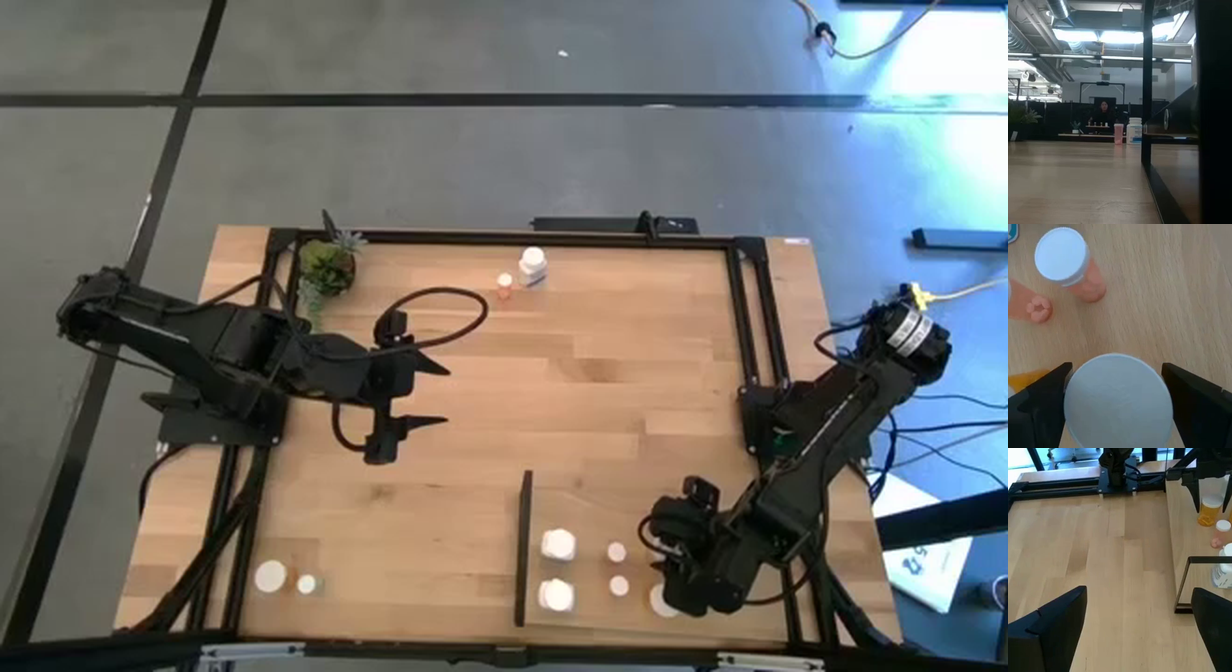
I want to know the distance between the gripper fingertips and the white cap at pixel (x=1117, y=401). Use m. 0.028
